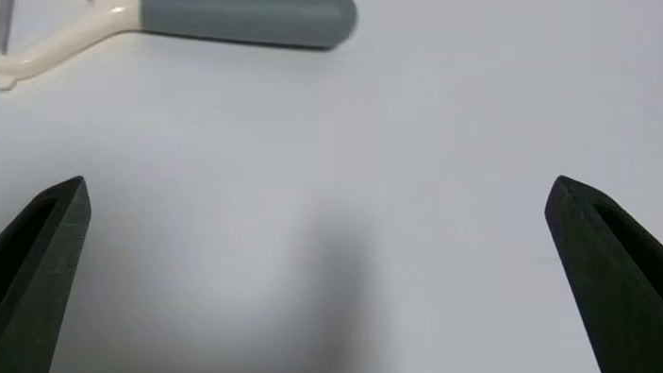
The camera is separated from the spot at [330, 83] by 0.26m.
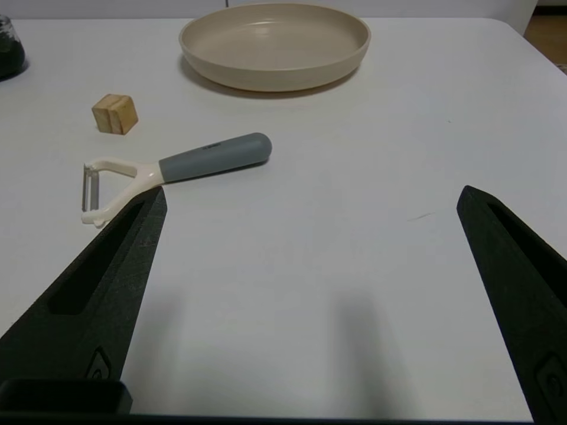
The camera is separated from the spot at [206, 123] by 0.36m.
